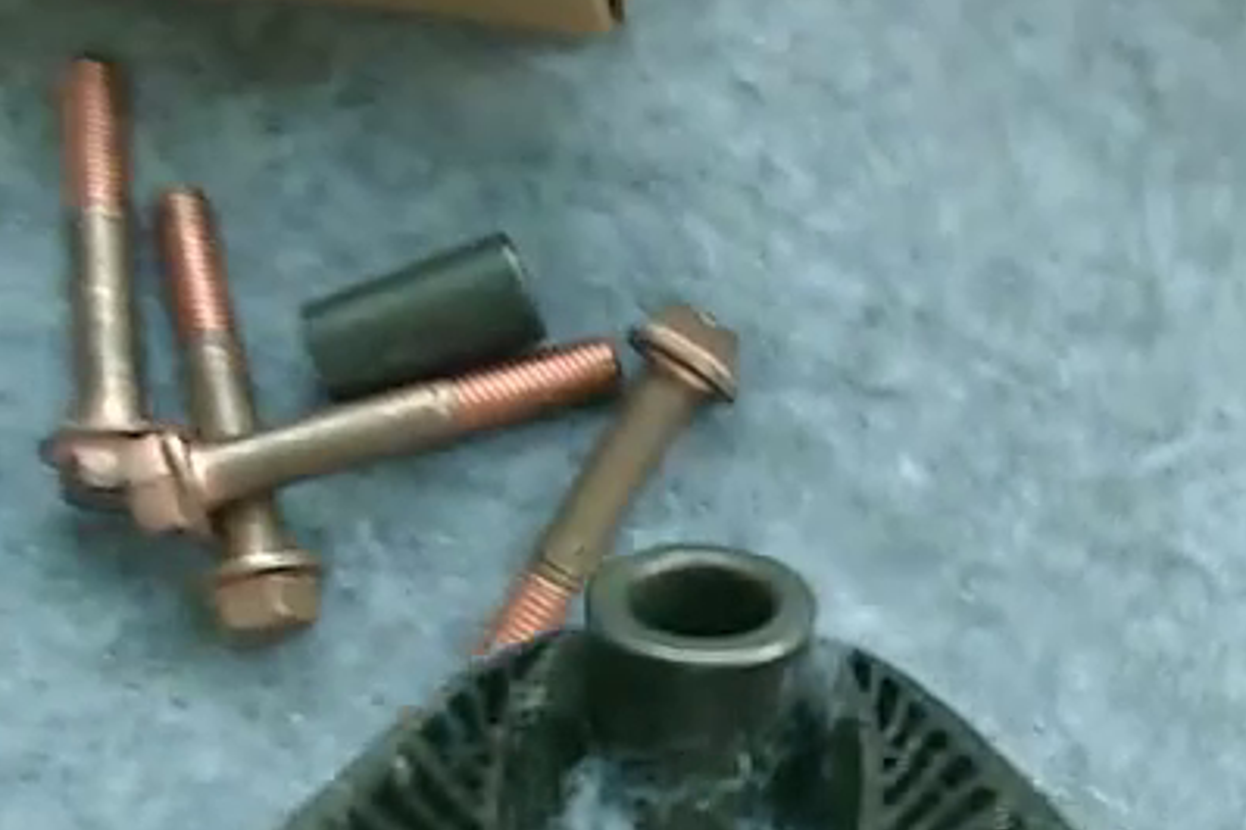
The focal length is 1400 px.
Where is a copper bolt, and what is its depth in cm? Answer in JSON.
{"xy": [182, 482], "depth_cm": 20.3}
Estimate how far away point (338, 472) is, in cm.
21.5
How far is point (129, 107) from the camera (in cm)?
23.9
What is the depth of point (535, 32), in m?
0.244
